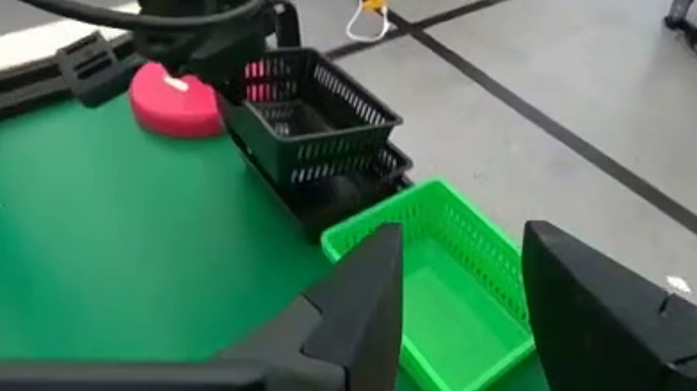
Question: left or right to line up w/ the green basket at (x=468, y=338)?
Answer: Right

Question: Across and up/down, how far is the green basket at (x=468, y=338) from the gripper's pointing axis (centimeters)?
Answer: 3.3 centimeters to the right / 22.0 centimeters down

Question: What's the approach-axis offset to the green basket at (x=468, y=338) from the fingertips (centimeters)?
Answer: 24.5 centimeters

